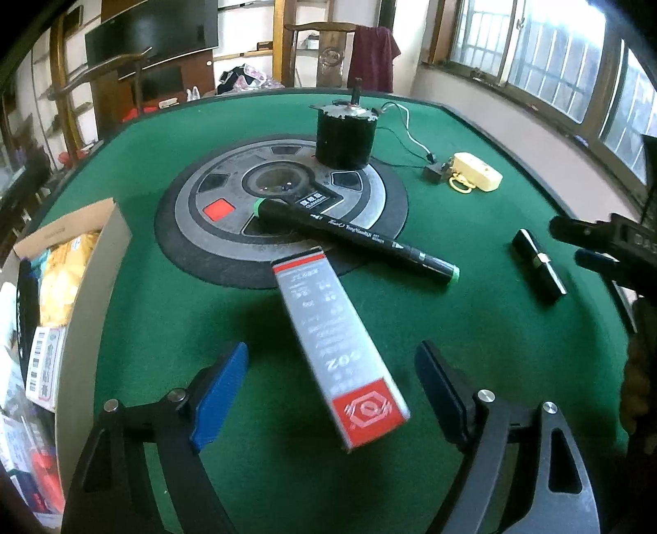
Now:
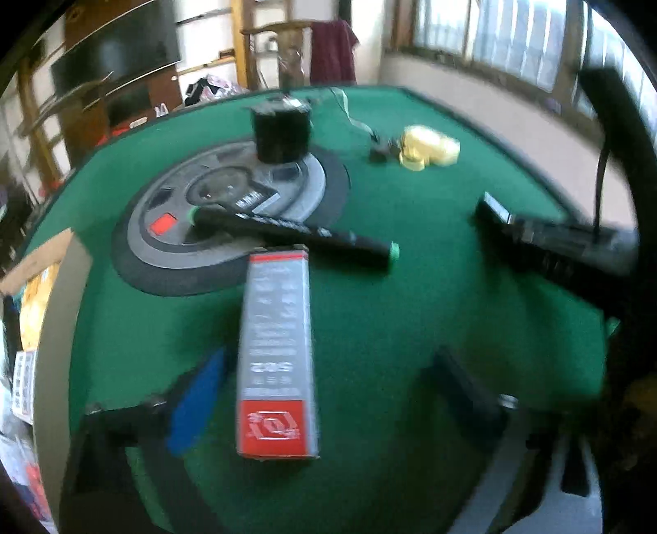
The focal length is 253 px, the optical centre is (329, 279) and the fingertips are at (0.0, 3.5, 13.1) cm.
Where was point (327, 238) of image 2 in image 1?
[399, 250]
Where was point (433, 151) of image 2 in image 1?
[479, 178]
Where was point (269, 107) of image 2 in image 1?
[337, 111]
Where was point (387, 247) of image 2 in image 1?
[451, 269]
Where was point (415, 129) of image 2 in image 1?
[465, 155]
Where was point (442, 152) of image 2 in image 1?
[487, 180]
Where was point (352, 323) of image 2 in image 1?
[415, 334]
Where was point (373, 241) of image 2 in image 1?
[437, 260]
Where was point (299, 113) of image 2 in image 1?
[367, 122]
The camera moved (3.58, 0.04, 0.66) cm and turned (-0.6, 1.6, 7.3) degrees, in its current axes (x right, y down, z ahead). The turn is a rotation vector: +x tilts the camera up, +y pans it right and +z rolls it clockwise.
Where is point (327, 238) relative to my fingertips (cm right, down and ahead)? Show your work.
In image 1: (399, 250)
Lens distortion: small
Without the rotation = (399, 250) rotated by (0.6, -1.6, -7.3) degrees = (387, 239)
Disparity in x = 387 - 327 = 60 px
Pixels from centre = 387 - 329 = 58 px
Depth = (focal length * move right - pixels from centre * move ahead) / disparity = (253 * 3.58 - 58 * 0.66) / 60 = (905.74 - 38.28) / 60 = 867.46 / 60 = 14.5 cm
Right of the camera = (x - centre x) * depth / focal length = (327 - 329) * 14.5 / 253 = -0.1 cm
Down from the camera = (y - centre y) * depth / focal length = (238 - 279) * 14.5 / 253 = -2.3 cm
From the fingertips = (right, down, depth) - fingertips = (-0.1, -2.3, 14.5) - (0.0, 3.5, 13.1) = (-0.1, -5.8, 1.4) cm
Would the fingertips close on that exact spot? no
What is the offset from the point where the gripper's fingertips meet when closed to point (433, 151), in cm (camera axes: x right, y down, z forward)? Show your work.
In image 1: (479, 178)
Lens distortion: too large to triangulate
Estimated depth ≈ 22.4 cm
Right of the camera ≈ 10.8 cm
Down from the camera ≈ -13.3 cm
From the fingertips = (right, down, depth) - fingertips = (10.8, -13.3, 22.4) - (0.0, 3.5, 13.1) = (10.8, -16.8, 9.3) cm
Would the fingertips close on that exact spot? no
